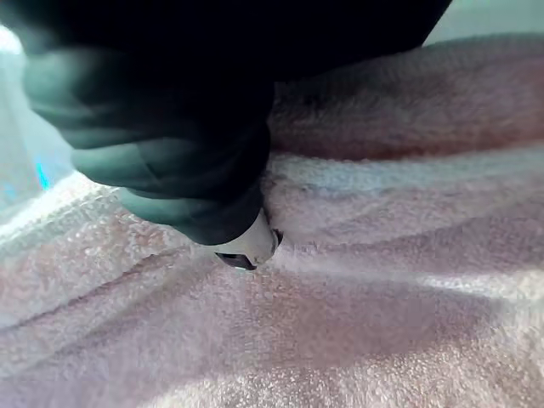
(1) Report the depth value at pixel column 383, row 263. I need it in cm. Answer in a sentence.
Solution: From the viewpoint of this photo, pixel column 383, row 263 is 9.8 cm away.
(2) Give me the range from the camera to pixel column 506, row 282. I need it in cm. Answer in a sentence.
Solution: Pixel column 506, row 282 has a depth from the camera of 10.4 cm.
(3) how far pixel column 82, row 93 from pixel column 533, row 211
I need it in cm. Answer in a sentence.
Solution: The distance from pixel column 82, row 93 to pixel column 533, row 211 is 17.3 cm.
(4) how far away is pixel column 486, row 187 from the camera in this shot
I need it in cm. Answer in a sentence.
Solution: The depth of pixel column 486, row 187 is 8.4 cm.
